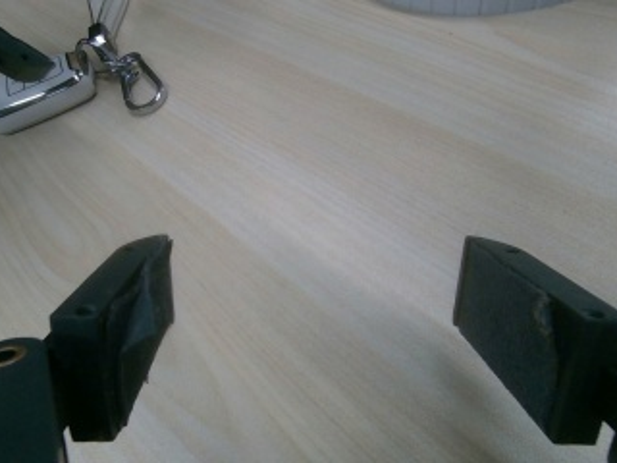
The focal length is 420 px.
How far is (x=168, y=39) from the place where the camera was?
230 mm

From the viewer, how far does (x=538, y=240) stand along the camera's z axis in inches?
5.48

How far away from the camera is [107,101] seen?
0.712 ft

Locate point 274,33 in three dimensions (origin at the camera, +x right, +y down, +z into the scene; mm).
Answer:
(-18, -101, 212)

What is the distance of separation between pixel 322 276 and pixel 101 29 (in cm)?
18.9

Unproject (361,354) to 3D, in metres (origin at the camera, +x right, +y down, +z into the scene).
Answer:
(0.016, 0.039, 0.134)

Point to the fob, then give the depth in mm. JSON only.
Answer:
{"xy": [35, 95], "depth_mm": 208}

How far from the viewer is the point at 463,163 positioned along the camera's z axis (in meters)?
0.157

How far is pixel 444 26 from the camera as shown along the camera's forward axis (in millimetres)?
189

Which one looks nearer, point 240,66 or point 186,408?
point 186,408

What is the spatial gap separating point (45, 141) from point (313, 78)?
0.482 feet

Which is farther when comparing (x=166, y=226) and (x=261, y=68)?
(x=261, y=68)

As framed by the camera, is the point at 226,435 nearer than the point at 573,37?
Yes

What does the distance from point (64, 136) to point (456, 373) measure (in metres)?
0.214

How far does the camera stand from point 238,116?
19.1cm

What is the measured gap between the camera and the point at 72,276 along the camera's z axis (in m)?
0.170

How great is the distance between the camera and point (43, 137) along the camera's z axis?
21.5 cm

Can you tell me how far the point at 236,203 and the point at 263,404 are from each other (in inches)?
3.05
